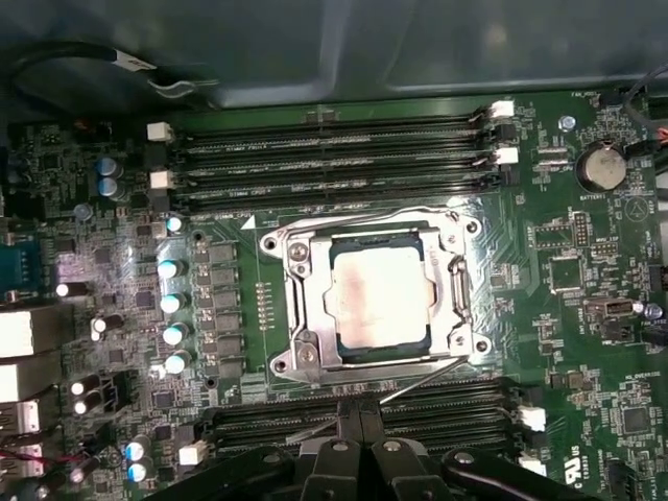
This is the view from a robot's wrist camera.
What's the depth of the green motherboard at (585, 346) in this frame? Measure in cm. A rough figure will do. 20
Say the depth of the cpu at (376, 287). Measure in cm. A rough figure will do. 19
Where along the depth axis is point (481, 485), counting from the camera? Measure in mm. 92
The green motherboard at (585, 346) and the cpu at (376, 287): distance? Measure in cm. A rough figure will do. 11
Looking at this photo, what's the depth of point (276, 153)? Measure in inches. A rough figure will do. 7
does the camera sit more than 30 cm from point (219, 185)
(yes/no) No
